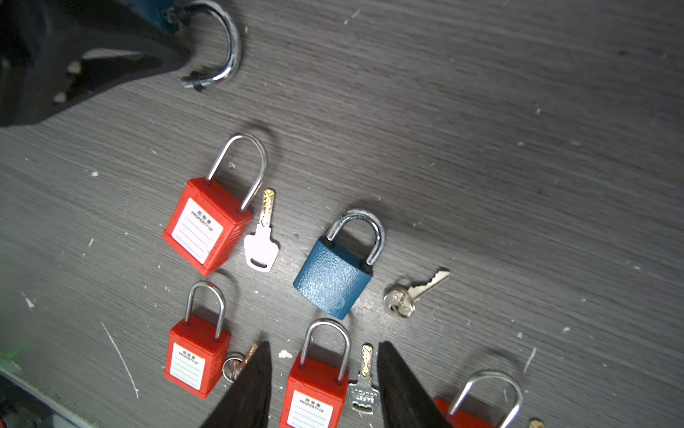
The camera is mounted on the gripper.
Operator: Up or down relative to the camera picture to get the arm pointing at the small silver key at [362, 394]?
Robot: Down.
Operator: How far forward must the end effector still travel before its fingertips draw level with the red padlock at [210, 220], in centimeters?
Robot: 6.5 centimetres.
Operator: Which way should the end effector shift to line up with the small silver key at [362, 394], left or right?
Robot: Right.
Operator: Do you know how far the fingertips are from the blue padlock at [333, 277], in centimeters?
Robot: 4.8 centimetres.
Operator: Move the jaws to point at the red padlock at [210, 220]: how far each way, in centimeters?
Robot: Left by 6.8 centimetres, up by 2.1 centimetres.
Operator: would 2 centimetres of forward travel leave the gripper short of the small silver key at [362, 394]
Reply YES or NO.
Robot: YES.
